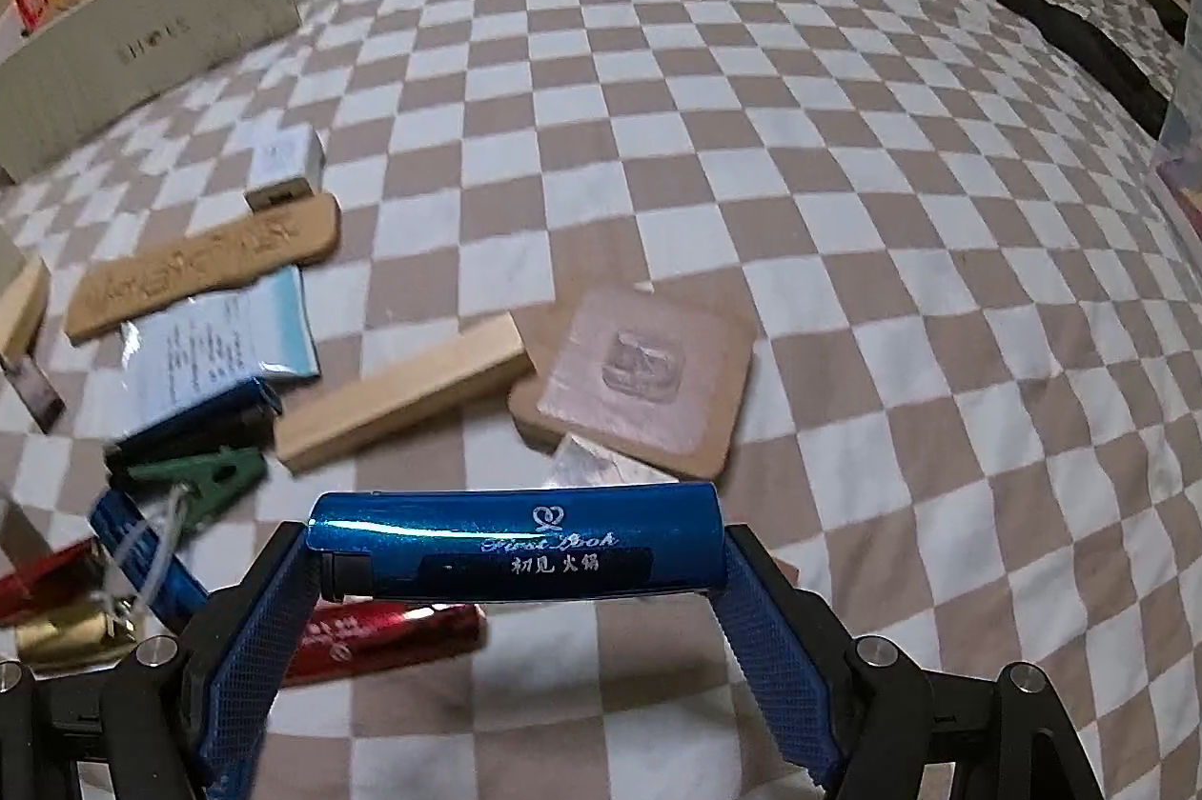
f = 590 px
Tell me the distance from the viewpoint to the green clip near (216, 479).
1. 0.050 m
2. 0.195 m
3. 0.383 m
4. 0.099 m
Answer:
2. 0.195 m
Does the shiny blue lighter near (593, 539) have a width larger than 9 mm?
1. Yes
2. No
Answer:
1. Yes
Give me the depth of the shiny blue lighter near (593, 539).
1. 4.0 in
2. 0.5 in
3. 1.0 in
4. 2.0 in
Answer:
1. 4.0 in
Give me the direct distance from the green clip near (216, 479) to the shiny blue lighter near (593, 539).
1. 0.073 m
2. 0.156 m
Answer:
2. 0.156 m
